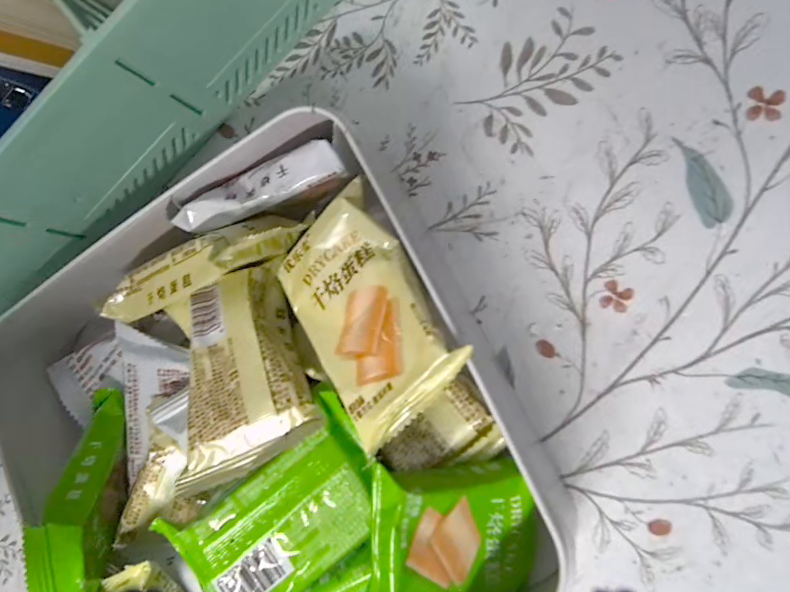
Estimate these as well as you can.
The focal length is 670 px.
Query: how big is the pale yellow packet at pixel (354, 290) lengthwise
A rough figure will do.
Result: About 8 cm
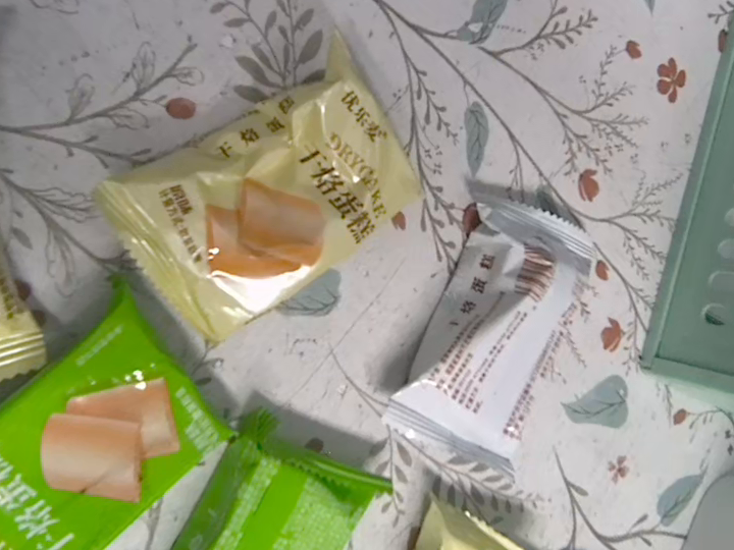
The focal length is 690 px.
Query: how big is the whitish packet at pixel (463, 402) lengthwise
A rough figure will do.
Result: About 8 cm
